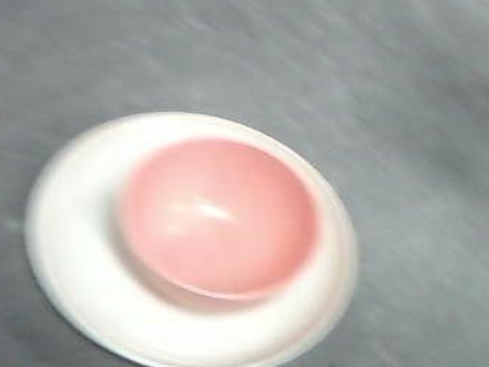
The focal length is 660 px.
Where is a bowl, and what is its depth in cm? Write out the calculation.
Position in the image: (215, 215)
Edge pixels: (118, 204), (316, 232)
Span in pixels = √((316 - 118)² + (232 - 204)²) = 200 px
Physical span ≈ 12.5 cm
Distance from the camera = focal length · physical span / span in pixels = 660 · 12.5 / 200 = 41.2 cm
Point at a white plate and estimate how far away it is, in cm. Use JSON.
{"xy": [93, 287], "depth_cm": 39.9}
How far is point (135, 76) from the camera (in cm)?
52.4
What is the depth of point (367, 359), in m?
0.431
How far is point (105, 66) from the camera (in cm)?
52.1
